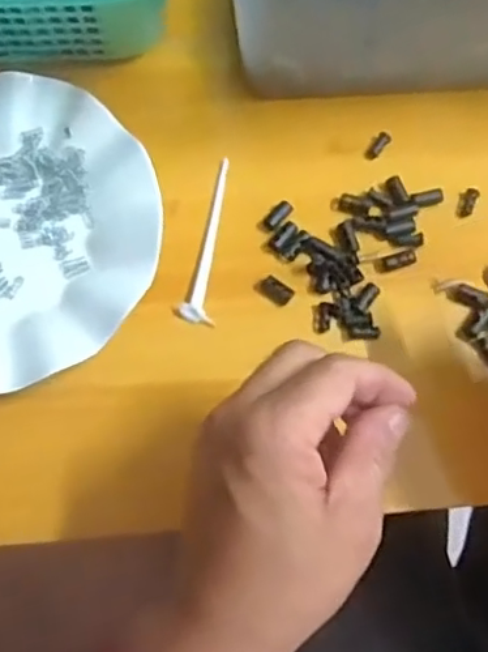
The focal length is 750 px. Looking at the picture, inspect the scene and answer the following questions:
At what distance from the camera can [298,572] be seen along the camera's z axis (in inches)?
10.70

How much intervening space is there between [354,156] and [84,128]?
163mm

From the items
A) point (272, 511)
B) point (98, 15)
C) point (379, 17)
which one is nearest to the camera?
point (272, 511)

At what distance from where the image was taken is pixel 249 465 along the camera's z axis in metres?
0.275

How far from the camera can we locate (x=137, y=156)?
0.417 meters

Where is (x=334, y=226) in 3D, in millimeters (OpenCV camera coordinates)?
(52, -58, 431)

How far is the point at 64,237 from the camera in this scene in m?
0.419

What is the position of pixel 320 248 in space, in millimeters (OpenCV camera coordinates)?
(43, -44, 423)

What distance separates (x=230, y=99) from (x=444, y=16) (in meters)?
0.140

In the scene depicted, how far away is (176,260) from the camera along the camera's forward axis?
422 millimetres

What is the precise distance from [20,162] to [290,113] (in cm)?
17.1

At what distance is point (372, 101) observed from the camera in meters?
0.467

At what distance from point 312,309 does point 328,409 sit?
0.441 ft

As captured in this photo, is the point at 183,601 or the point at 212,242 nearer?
the point at 183,601

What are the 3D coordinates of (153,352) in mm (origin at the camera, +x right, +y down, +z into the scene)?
(-50, 14, 408)

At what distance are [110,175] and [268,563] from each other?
24.4cm

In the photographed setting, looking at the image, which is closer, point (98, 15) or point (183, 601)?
point (183, 601)

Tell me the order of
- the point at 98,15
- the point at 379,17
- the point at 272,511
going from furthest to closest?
the point at 379,17 > the point at 98,15 > the point at 272,511

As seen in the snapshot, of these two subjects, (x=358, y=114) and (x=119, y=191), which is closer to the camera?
(x=119, y=191)

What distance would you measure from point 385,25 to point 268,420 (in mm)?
292

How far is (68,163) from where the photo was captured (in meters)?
0.427

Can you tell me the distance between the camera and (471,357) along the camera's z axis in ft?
1.358

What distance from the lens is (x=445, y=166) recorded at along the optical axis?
1.469 feet
